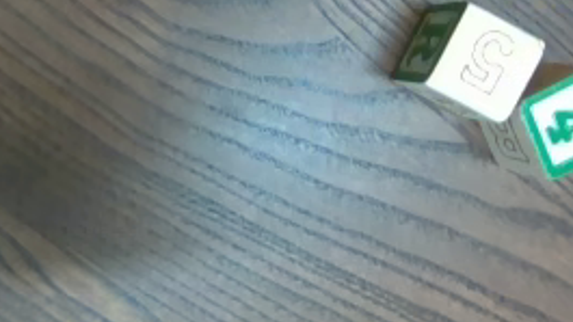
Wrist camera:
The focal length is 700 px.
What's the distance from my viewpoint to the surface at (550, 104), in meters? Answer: 0.250 meters
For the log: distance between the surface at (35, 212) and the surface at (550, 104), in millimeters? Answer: 177 millimeters
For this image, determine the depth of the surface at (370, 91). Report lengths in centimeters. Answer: 26.7 centimeters
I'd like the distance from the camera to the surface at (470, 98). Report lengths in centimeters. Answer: 24.4 centimeters
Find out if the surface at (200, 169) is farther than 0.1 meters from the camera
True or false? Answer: true
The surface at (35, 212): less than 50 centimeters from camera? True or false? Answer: true
